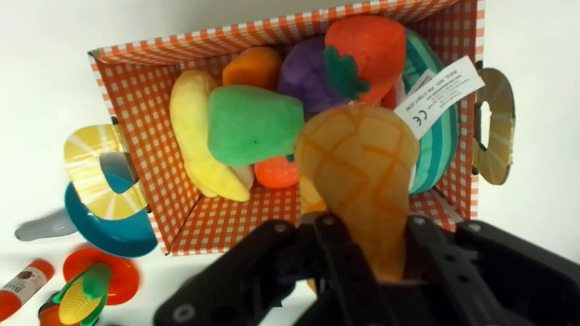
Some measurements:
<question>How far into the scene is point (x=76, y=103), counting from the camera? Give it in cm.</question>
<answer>36</answer>
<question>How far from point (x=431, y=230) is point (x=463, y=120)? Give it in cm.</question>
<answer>16</answer>
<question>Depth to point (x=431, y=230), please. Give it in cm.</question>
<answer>12</answer>
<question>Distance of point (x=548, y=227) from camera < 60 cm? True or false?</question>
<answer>True</answer>
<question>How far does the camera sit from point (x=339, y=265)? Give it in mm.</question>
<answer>93</answer>
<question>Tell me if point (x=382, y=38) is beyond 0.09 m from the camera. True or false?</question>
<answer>True</answer>
